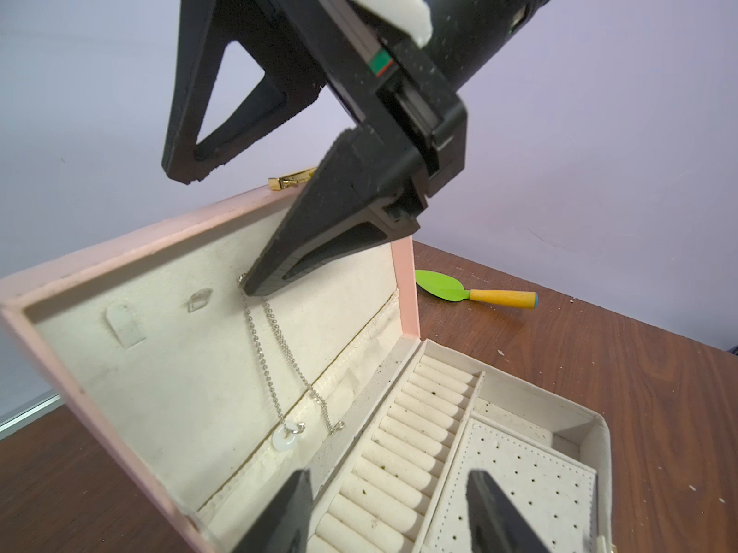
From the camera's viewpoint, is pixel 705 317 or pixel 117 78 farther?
pixel 705 317

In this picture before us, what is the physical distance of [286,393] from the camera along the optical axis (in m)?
0.200

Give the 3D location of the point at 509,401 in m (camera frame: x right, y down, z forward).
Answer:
(0.136, 0.113, 0.288)

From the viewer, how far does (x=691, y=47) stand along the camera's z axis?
402 mm

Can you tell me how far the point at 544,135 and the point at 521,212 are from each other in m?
0.129

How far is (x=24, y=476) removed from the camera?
0.910ft

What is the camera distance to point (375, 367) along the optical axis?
0.924 feet

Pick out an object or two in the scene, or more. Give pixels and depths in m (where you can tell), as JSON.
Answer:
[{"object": "thin silvery jewelry chain", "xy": [281, 340]}, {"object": "green toy spade", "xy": [440, 287], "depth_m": 0.525}, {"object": "ring rolls", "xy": [420, 431]}]

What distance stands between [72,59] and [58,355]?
0.329 metres

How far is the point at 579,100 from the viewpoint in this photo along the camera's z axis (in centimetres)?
48.6

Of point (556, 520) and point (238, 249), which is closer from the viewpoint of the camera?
point (238, 249)

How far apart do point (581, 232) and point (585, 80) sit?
0.226 meters

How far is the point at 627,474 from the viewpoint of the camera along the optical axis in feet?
0.956

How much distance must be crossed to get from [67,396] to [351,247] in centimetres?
11.1

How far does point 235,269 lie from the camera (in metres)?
0.158

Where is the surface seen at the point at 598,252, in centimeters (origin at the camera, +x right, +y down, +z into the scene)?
(41.8, -4.0, 54.7)

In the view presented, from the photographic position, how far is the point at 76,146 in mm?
321

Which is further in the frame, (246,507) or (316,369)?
(316,369)
